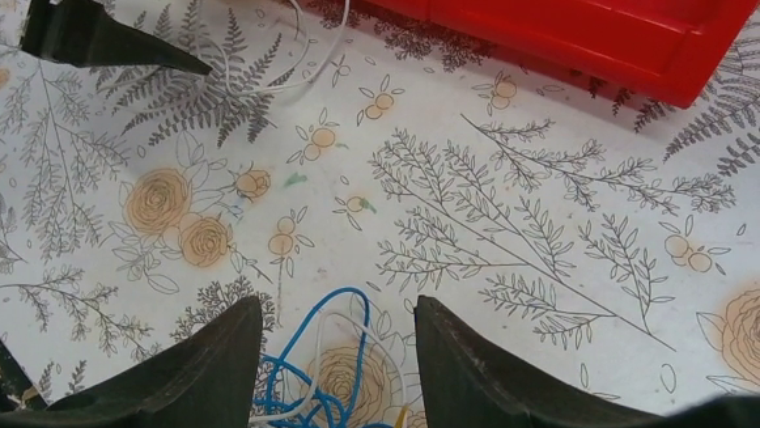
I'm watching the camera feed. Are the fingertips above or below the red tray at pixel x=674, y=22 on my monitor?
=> below
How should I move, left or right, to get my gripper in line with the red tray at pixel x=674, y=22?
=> right
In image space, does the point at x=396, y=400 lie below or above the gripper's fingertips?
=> below
